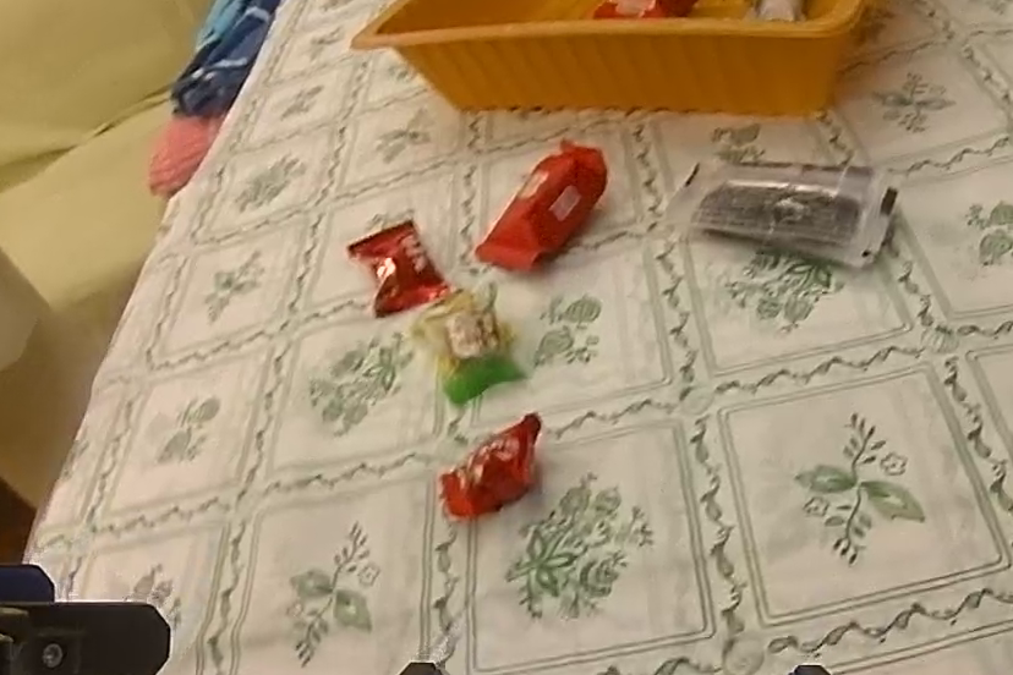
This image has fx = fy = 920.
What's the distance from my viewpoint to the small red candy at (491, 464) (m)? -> Estimated at 0.30 metres.
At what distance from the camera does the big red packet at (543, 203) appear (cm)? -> The depth is 37 centimetres.
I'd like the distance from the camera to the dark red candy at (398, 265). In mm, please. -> It's 386 millimetres away.
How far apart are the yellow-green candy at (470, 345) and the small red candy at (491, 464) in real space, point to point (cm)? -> I'd say 6 centimetres.
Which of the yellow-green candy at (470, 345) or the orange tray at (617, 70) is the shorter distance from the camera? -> The yellow-green candy.
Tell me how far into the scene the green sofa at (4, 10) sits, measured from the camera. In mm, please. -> About 1386 millimetres.
